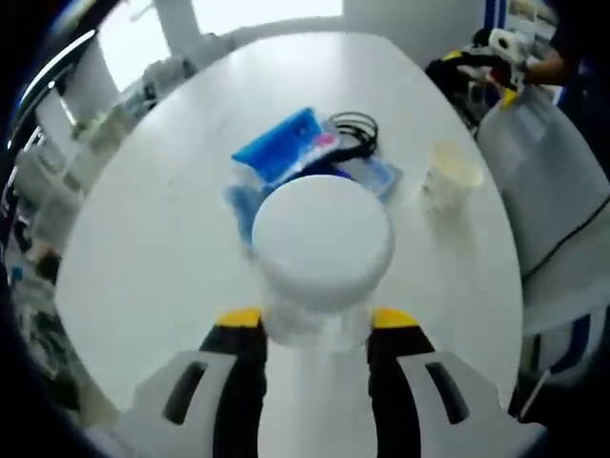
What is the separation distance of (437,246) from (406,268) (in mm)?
54

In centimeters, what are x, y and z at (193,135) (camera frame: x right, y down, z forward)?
(-28.6, -21.3, 38.7)

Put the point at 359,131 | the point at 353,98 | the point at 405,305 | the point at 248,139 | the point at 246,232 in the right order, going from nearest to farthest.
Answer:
1. the point at 405,305
2. the point at 246,232
3. the point at 359,131
4. the point at 248,139
5. the point at 353,98

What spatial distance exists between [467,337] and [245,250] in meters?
0.29

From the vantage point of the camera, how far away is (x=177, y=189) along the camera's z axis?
0.30 m

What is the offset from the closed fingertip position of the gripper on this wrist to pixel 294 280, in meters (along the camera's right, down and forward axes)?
(-0.003, -0.035, -0.068)

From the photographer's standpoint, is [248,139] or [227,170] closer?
[227,170]

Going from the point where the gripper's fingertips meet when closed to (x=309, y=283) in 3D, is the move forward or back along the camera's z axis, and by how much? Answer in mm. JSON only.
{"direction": "back", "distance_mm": 69}

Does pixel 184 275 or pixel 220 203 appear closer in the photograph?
pixel 184 275

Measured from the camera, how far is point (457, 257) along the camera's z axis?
0.21 m

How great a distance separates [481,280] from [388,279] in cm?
13.8

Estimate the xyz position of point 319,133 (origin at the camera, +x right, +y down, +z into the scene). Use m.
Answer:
(0.009, -0.124, 0.255)

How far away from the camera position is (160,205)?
0.935ft

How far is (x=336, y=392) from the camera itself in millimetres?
149

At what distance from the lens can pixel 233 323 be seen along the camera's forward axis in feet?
0.28

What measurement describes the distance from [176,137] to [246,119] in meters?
0.20

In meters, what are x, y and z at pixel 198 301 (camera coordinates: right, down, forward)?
(-0.138, 0.092, 0.204)

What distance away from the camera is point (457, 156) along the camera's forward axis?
0.629 feet

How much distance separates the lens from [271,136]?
9.17 inches

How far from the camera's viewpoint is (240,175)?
224mm

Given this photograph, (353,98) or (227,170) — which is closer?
(227,170)

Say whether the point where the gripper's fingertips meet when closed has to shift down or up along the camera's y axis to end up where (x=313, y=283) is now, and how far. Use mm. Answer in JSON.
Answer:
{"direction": "up", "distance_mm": 34}

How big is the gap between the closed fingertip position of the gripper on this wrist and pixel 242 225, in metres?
0.13

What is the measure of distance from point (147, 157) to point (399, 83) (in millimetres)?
738

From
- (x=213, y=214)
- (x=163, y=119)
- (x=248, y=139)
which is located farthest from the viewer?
(x=163, y=119)

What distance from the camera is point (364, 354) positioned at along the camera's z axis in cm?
16.8

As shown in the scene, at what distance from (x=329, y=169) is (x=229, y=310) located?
21.7 centimetres
